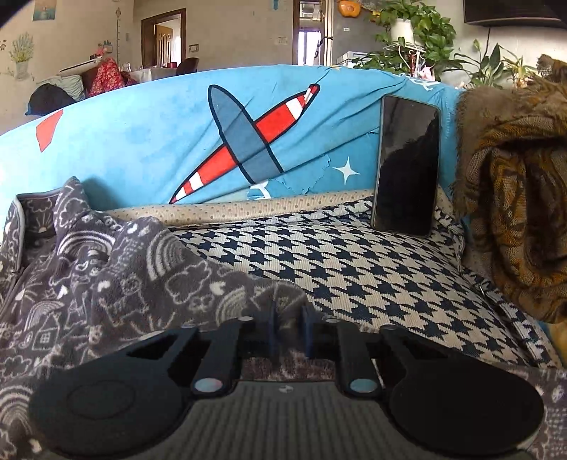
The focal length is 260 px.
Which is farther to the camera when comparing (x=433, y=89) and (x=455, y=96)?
(x=433, y=89)

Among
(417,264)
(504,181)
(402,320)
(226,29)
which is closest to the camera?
(504,181)

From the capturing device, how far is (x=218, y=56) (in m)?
3.123

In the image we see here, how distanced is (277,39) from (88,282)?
4.198 metres

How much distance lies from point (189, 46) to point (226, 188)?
170.75 inches

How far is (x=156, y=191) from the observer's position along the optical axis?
28.0cm

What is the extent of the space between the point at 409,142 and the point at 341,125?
7.9 centimetres

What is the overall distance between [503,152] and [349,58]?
1444mm

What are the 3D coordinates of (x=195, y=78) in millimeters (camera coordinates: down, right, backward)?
(-194, -104, -248)

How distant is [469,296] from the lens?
0.604ft

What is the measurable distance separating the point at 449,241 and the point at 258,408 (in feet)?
0.973

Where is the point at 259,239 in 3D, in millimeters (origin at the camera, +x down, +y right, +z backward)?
(-7, -25, -249)

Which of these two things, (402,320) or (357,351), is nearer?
(357,351)

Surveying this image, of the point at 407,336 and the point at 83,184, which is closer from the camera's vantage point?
the point at 407,336

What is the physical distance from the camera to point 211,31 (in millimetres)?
2894

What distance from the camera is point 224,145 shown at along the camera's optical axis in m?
0.270

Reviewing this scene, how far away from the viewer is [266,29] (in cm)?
291.4

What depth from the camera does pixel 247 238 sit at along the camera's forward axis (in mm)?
249

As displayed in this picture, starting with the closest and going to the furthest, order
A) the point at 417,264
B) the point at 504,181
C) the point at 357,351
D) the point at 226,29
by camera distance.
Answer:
1. the point at 357,351
2. the point at 504,181
3. the point at 417,264
4. the point at 226,29

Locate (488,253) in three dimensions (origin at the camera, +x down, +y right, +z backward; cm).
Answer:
(0.5, 12.1, -12.3)

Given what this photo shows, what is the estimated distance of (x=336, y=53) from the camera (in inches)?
60.50

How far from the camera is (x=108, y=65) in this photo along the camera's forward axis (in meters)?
1.150

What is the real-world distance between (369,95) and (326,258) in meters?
0.195
